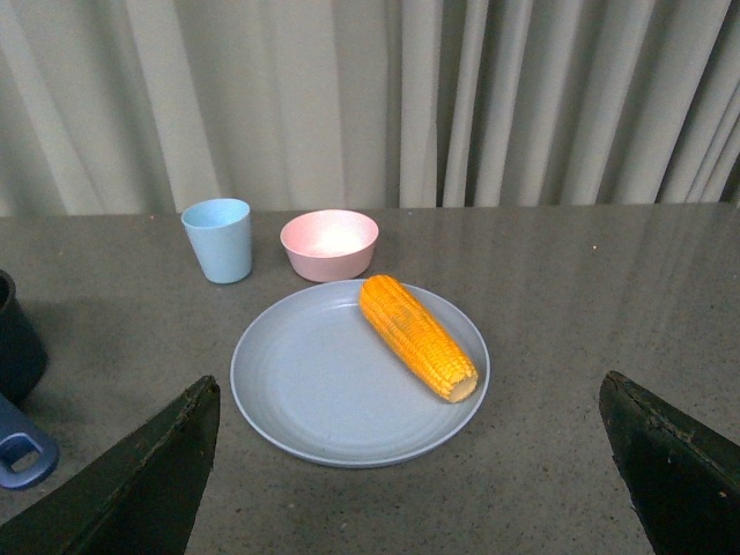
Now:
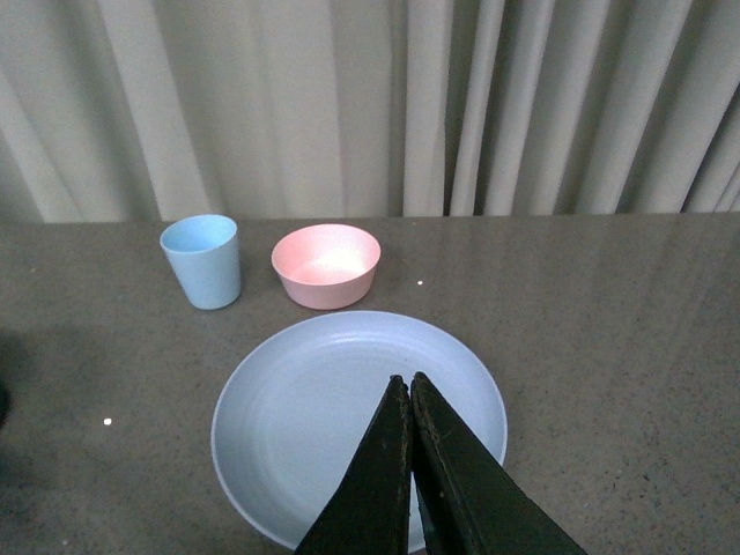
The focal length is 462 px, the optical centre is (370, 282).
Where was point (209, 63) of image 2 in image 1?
[224, 66]
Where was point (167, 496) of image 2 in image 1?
hidden
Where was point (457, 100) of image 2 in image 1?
[447, 99]
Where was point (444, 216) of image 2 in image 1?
[437, 207]
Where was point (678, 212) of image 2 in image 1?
[653, 204]
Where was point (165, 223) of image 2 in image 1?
[180, 215]
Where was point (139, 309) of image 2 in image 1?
[159, 284]
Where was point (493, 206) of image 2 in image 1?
[482, 197]
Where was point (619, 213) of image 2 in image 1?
[598, 203]
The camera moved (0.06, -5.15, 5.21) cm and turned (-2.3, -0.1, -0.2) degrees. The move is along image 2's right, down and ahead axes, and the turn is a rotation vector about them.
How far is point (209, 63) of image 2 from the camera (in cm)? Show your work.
Match in image 1: (224, 66)
Lens distortion: small
With the camera's turn undone = (224, 66) rotated by (2.3, 0.1, 0.2) degrees = (223, 43)
Shift in y = 43 - 63 = -20 px
Pixels from centre = 43 - 282 = -239 px
Depth = (focal length × move down - pixels from centre × move ahead) / shift = (462 × (-5.15) - (-239) × 5.21) / (-20) = (-2379.3 - (-1245.19)) / (-20) = -1134.11 / (-20) = 56.7 cm
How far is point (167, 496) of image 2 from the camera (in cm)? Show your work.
Match in image 1: hidden, so can't triangulate
Depth ≈ 33.3 cm
